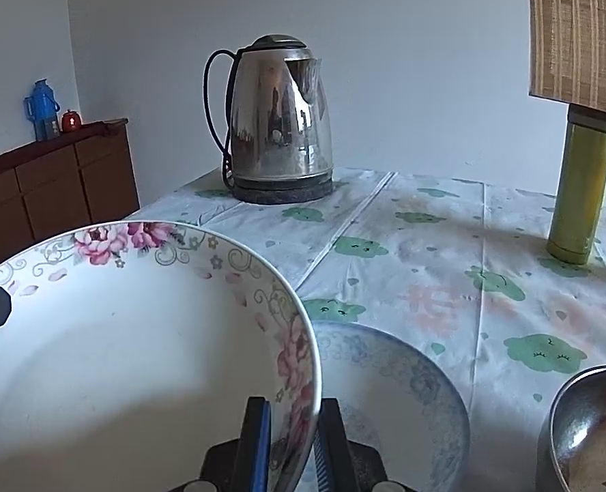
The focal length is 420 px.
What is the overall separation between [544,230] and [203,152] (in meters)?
1.947

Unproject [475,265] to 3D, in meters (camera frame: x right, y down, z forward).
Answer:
(0.183, 0.017, 0.418)

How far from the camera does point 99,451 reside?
0.128 m

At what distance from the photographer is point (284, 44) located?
21.78 inches

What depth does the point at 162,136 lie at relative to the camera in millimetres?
2252

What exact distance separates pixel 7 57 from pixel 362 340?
263.1 centimetres

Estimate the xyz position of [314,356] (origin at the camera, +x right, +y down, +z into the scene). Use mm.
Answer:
(4, 33, 121)

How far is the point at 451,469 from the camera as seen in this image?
0.175 m

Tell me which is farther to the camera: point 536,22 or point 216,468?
point 536,22

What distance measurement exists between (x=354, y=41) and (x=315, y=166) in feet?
4.326

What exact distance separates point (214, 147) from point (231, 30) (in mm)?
634

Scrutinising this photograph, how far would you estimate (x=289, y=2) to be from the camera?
1680mm

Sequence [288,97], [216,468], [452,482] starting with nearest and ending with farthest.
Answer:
[216,468]
[452,482]
[288,97]

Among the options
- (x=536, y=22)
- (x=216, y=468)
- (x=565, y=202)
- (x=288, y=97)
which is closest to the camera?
(x=216, y=468)

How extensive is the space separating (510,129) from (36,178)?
2.191m

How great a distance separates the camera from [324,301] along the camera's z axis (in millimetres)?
364

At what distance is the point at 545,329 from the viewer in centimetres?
31.4

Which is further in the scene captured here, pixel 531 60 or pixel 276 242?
pixel 531 60

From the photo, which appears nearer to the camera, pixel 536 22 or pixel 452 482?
pixel 452 482

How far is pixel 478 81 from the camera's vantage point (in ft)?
5.043

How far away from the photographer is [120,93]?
7.352ft

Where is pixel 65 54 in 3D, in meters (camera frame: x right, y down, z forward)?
(-1.502, -1.297, 2.203)

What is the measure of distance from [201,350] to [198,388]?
1.7 cm
